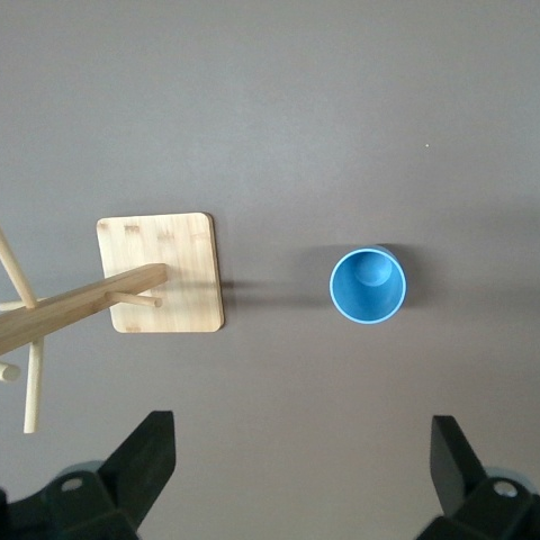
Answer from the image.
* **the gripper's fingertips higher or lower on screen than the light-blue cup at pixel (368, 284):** lower
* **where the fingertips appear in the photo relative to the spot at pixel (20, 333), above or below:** below
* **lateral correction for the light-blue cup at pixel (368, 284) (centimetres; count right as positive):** 5.7
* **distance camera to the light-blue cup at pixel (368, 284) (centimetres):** 55.1
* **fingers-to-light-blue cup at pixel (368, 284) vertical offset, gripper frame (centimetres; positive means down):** -1.7
